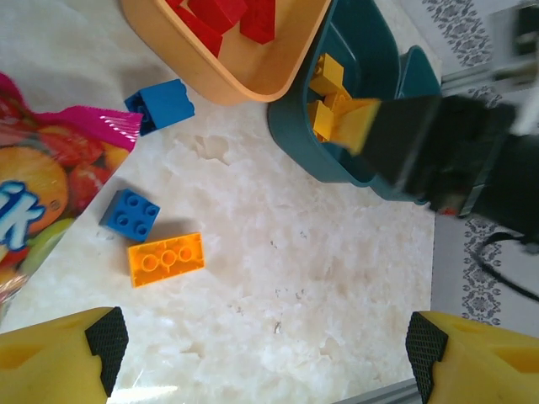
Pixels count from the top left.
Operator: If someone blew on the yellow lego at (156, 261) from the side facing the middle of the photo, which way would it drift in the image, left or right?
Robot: Left
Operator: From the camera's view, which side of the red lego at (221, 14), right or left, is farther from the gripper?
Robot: Left
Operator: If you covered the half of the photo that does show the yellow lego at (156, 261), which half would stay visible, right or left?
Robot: Right
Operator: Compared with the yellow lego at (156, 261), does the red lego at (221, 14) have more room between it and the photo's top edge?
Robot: No
